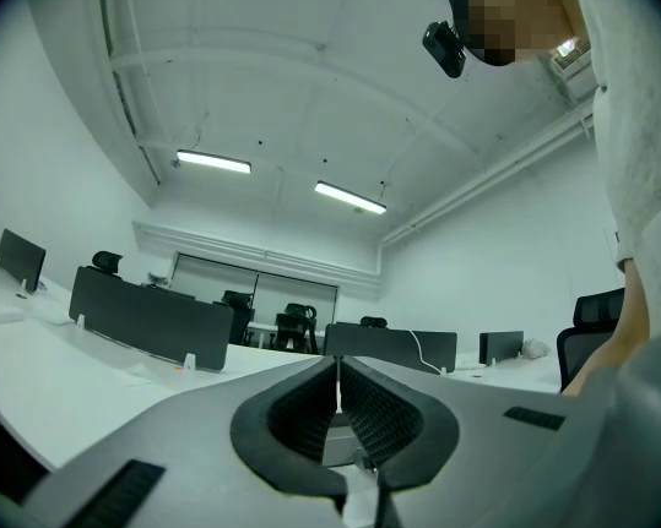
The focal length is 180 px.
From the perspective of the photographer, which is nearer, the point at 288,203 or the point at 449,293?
the point at 449,293

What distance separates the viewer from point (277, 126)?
225.4 cm

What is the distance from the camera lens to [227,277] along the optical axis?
3.479 metres

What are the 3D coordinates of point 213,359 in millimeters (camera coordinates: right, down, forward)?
(-425, 346, 569)

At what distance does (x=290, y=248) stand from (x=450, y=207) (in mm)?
3015

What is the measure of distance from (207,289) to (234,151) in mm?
2614

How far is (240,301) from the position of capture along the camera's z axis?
158.7cm

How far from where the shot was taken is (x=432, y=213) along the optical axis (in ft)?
9.330

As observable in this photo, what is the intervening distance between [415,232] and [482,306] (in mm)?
2028

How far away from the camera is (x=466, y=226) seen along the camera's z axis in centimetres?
247.1

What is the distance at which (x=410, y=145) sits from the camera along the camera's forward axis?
223.0 centimetres

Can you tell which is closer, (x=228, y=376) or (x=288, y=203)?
(x=228, y=376)

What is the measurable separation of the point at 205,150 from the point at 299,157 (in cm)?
170.1

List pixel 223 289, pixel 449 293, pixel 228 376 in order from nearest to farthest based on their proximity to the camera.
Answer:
pixel 228 376 → pixel 449 293 → pixel 223 289

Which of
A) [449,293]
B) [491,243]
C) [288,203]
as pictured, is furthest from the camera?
[288,203]

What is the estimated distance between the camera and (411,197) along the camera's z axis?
3.194 meters

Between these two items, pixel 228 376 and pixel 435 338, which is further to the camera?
pixel 435 338

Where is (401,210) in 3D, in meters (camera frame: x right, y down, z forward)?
(1.443, -1.108, 3.560)

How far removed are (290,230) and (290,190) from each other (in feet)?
2.710

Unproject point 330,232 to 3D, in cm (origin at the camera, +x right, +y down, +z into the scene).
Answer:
(-0.2, -71.4, 410.2)

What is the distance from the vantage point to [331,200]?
358.2cm

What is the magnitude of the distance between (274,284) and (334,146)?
9.189ft

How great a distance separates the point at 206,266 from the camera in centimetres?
338.3
